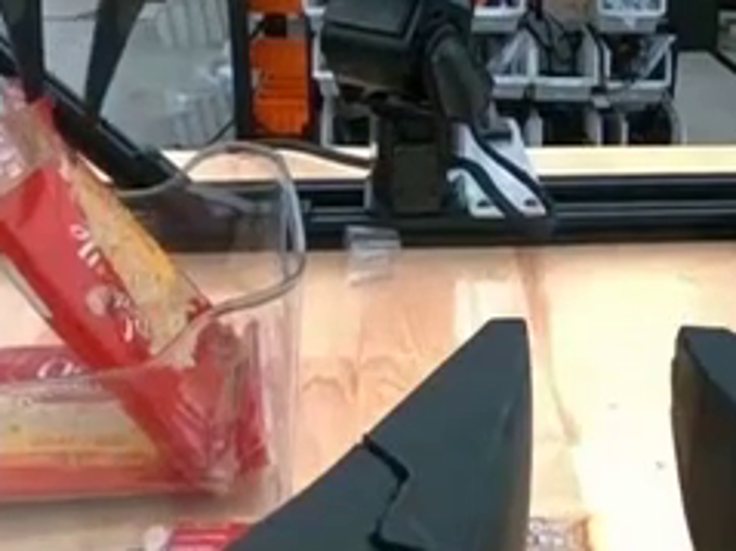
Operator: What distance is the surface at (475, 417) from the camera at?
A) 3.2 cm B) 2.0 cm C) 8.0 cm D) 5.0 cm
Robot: C)
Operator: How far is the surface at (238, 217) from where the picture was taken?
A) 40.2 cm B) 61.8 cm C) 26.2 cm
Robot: B)
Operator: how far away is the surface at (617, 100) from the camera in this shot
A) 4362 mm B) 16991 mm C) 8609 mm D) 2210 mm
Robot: D)
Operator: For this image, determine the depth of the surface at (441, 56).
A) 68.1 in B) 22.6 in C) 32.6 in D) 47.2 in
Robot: B)
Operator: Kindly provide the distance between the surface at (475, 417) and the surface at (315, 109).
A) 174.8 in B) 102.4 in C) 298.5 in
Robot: B)
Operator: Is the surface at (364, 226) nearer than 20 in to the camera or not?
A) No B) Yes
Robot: A)
